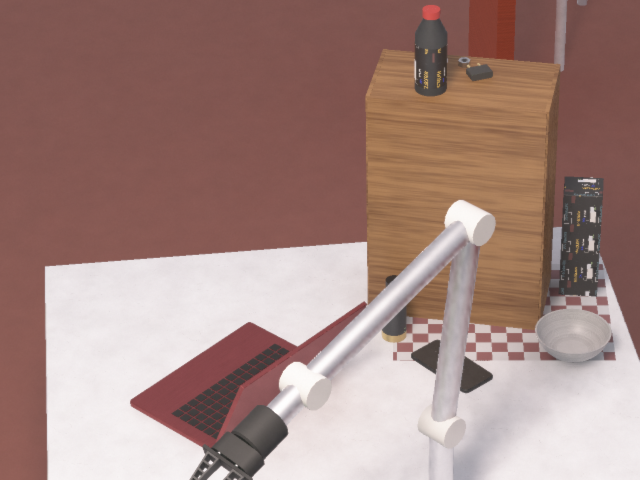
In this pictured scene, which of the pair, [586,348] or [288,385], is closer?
[288,385]

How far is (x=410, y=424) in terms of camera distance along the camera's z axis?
3.908 meters

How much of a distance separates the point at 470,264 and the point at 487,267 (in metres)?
0.600

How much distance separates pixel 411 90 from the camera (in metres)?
3.939

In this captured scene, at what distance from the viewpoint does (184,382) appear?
3.998 metres

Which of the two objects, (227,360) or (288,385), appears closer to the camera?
(288,385)

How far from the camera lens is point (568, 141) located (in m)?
5.836

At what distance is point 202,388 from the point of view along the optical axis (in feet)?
13.067

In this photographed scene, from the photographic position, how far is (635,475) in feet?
12.419

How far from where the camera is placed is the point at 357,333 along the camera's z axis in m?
3.344

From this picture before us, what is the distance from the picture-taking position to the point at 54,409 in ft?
12.997

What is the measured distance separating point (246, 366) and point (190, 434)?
207mm

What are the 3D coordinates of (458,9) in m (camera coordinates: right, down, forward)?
(0.390, -0.649, 6.429)

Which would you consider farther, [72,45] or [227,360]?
[72,45]

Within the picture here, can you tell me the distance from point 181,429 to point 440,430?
0.516 meters

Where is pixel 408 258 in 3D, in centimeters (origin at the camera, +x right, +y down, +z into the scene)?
(15.9, 3.3, 409.3)

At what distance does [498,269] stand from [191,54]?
2349 millimetres
